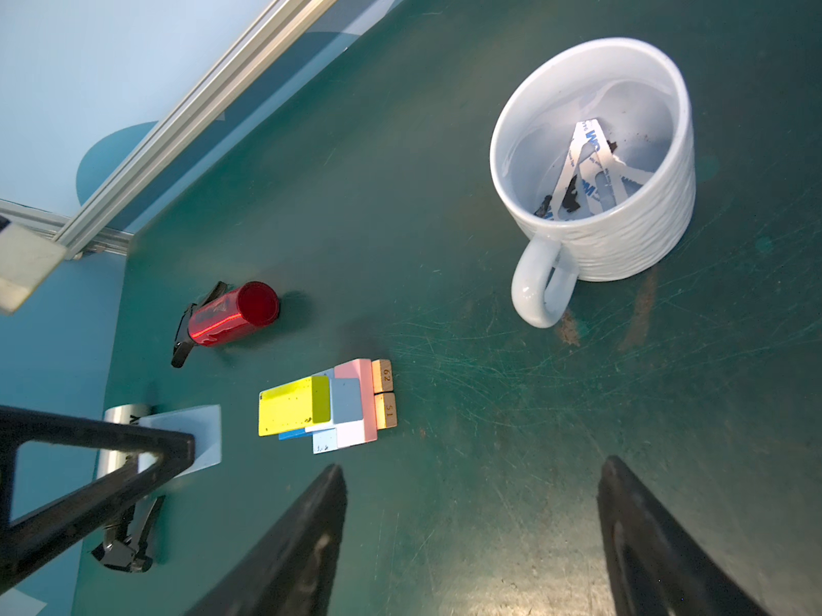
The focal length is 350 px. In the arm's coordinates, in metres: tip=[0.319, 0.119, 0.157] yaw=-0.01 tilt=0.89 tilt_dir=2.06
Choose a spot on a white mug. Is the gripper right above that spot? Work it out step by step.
White mug: at (611, 80)
Spot straight below the gripper: (577, 428)
Error right in the picture ≈ 0.048 m
Error up in the picture ≈ 0.171 m
Picture right, in the arm's axes = (cos(yaw), sin(yaw)) = (cos(-0.01), sin(-0.01)) = (1.000, -0.010)
Picture up, in the arm's axes = (-sin(yaw), cos(yaw)) = (0.010, 1.000)
Move = error right × picture right + error up × picture up = 0.048 × (1.000, -0.010) + 0.171 × (0.010, 1.000) = (0.050, 0.171) m
Target = tip + move = (0.319, 0.119) + (0.050, 0.171) = (0.369, 0.290) m
Distance to move = √(0.050² + 0.171²) = 0.178 m
Lined up (within 0.02 m)? 0.178 ≥ 0.02, so no
